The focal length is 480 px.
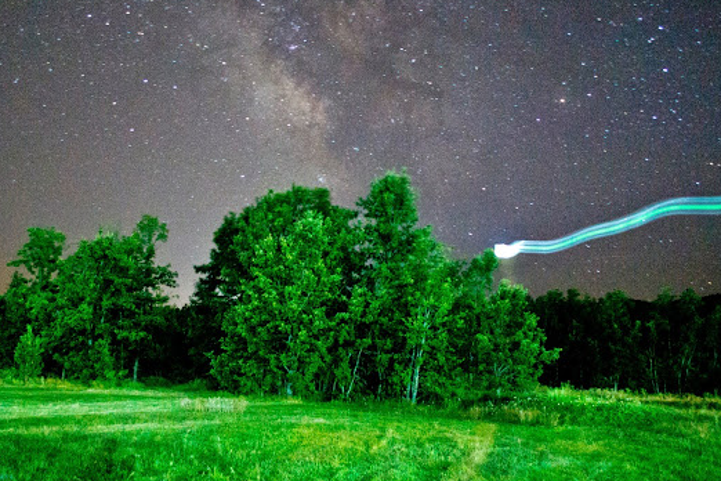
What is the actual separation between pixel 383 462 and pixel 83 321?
45.6 m

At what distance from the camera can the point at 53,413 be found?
16.7 meters

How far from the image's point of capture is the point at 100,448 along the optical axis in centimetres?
1074

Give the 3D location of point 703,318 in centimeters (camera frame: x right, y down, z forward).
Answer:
(5092, 1164, 7490)

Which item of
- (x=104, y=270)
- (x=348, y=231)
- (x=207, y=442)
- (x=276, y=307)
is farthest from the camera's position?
(x=104, y=270)

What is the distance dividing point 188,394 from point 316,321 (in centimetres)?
1093

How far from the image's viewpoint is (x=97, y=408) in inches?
780

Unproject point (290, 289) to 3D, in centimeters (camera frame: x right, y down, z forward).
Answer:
(-501, 353, 3442)

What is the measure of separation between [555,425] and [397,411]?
8.40 metres

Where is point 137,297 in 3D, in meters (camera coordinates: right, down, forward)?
(-24.25, 6.27, 51.54)

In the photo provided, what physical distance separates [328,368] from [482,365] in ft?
75.0

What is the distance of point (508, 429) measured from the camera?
63.0 feet

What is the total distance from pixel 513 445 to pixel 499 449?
1142 mm

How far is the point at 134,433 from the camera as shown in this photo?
12839 mm

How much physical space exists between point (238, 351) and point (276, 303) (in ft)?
21.3

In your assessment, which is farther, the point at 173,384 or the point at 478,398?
the point at 173,384

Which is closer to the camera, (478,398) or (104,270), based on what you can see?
(478,398)

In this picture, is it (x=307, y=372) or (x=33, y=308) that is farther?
(x=33, y=308)

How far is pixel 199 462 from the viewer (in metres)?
10.4

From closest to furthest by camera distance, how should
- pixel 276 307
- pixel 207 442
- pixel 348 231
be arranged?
pixel 207 442
pixel 276 307
pixel 348 231

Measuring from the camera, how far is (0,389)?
28.4 m

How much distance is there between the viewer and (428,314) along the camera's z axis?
1416 inches

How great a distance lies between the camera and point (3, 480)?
7971 mm
